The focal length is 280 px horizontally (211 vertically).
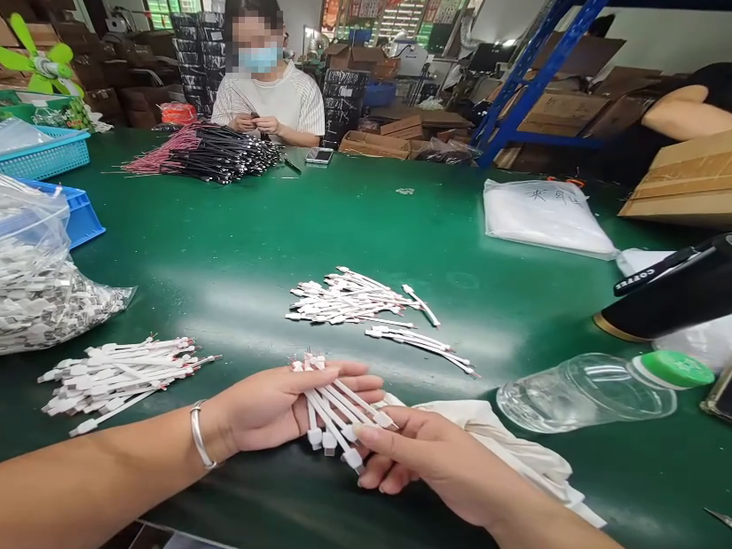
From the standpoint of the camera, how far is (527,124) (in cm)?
196.4

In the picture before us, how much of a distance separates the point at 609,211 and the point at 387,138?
1720 mm

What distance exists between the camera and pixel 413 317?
42.8 centimetres

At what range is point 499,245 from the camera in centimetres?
67.2

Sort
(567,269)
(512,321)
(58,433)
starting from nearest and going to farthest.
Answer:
(58,433) < (512,321) < (567,269)

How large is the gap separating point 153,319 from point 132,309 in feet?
0.14

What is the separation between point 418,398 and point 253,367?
0.19 metres

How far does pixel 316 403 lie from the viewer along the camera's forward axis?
9.14 inches

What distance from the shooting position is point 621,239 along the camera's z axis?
0.83 m

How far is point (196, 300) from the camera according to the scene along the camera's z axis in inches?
13.84

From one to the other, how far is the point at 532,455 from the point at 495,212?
0.64 metres

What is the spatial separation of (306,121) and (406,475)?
1337mm

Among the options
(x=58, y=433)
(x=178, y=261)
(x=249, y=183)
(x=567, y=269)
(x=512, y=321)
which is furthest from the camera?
(x=249, y=183)

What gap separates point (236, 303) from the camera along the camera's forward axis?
1.199 feet

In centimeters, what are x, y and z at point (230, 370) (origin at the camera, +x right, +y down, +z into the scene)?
(-15.0, 14.4, 28.2)

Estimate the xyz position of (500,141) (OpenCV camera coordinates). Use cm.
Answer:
(78.8, -109.1, 211.0)

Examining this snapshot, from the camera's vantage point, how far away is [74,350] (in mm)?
245

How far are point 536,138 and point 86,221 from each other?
235.7 cm

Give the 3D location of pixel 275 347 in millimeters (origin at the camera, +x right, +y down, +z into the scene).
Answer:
(-112, 121, 325)

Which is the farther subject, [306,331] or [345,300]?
[345,300]

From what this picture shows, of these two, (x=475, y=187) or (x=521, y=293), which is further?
(x=475, y=187)

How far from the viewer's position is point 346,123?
89.62 inches

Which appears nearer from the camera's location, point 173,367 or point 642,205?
point 173,367
